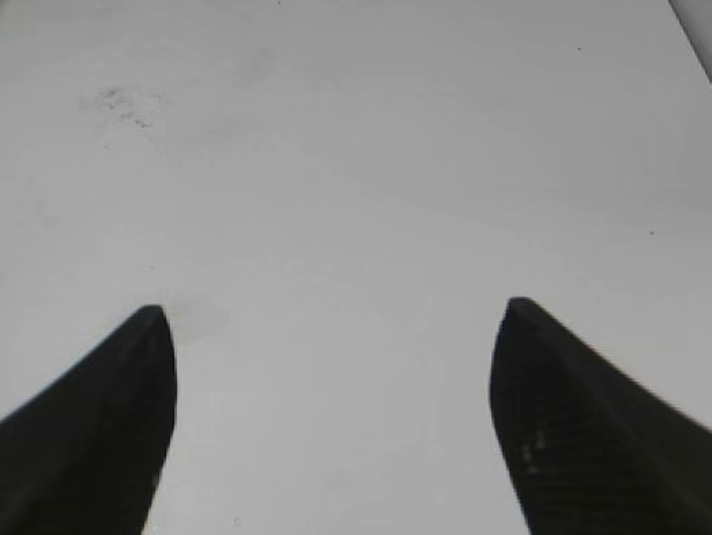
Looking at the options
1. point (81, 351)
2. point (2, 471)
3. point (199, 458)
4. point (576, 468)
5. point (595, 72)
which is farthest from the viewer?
point (595, 72)

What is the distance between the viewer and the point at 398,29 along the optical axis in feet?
1.684

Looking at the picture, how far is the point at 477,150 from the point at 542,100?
0.070m

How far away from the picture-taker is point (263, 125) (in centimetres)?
45.5

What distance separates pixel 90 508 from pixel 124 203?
0.359 m

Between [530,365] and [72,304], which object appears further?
[72,304]

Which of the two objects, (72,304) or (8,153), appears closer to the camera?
(72,304)

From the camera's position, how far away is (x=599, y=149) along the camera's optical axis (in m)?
0.443

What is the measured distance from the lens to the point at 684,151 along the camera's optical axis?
1.449ft

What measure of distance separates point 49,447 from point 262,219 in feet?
1.110

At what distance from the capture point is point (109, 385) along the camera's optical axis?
0.089m

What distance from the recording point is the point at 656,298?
15.03 inches

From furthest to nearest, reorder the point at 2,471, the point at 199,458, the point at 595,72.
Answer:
the point at 595,72
the point at 199,458
the point at 2,471

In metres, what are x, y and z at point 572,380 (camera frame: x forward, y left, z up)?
(0.094, -0.030, -0.015)

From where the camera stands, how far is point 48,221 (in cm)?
40.8

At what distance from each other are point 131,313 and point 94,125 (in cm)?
15.6

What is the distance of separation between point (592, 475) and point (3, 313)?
0.364 m

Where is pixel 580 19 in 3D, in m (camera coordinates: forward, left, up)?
(0.518, -0.176, 0.195)

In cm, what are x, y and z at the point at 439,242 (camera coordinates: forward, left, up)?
(40.1, -5.0, 1.5)

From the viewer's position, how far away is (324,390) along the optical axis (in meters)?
0.350

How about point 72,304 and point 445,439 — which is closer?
point 445,439

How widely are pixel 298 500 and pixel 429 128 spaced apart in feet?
0.834

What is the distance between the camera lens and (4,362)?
356 mm
